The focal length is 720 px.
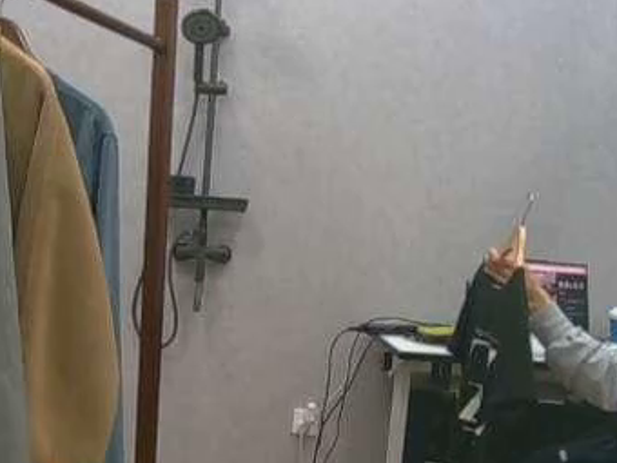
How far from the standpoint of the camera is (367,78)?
2427 millimetres

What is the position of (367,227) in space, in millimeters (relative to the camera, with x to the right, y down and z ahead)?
(190, -7, 2431)

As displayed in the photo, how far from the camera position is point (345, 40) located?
2419 mm

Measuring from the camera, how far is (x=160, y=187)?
4.922 feet

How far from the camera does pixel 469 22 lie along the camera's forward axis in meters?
2.46

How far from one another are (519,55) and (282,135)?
0.80 meters

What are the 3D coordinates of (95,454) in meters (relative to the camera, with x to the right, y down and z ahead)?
(-0.264, 0.277, 0.846)

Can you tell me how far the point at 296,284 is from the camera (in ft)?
7.90

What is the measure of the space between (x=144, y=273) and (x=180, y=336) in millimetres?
918

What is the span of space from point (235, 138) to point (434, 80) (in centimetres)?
67.1

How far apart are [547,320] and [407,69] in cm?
112.2

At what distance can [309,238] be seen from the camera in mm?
2412

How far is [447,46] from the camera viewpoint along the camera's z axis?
8.043 ft

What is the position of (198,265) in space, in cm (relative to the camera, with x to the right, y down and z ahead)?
(-35.8, 11.4, 231.8)

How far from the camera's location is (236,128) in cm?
238.7

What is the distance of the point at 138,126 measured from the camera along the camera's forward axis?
2333mm

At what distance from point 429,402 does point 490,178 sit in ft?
2.54

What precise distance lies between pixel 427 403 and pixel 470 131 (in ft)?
2.95
